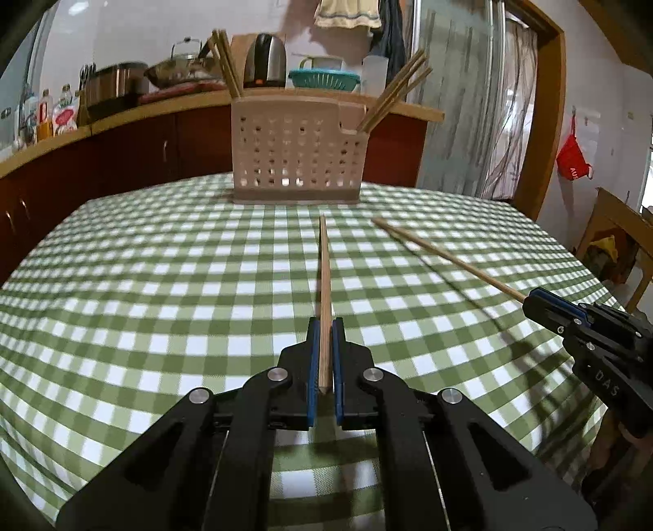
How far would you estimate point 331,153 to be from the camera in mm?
309

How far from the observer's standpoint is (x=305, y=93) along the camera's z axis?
54.4cm

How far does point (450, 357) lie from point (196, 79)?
102.6 centimetres

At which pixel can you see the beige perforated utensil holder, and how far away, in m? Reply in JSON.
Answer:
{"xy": [296, 157], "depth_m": 0.302}

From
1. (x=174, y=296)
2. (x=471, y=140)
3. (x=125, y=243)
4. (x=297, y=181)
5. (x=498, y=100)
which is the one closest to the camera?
(x=174, y=296)

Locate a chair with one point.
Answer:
[618, 212]

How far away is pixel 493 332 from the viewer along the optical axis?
168 mm

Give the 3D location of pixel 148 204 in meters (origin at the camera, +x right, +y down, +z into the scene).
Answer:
(-0.286, -0.095, 0.324)

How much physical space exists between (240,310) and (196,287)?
0.049 meters

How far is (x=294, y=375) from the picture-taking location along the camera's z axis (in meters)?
0.080

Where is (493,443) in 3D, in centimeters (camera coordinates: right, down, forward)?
(4.4, 4.7, 4.2)

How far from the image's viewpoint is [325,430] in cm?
10.8

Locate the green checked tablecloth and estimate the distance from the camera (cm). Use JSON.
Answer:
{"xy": [163, 286], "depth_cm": 18.1}

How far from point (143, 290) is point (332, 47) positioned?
4.183ft

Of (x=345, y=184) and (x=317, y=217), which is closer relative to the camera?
(x=317, y=217)

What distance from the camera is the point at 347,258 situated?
9.43 inches

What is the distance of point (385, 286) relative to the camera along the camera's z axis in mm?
209

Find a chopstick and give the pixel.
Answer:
[323, 278]

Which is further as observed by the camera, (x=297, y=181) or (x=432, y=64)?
(x=432, y=64)

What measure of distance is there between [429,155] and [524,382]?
168.8 cm

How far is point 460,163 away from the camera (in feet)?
4.971
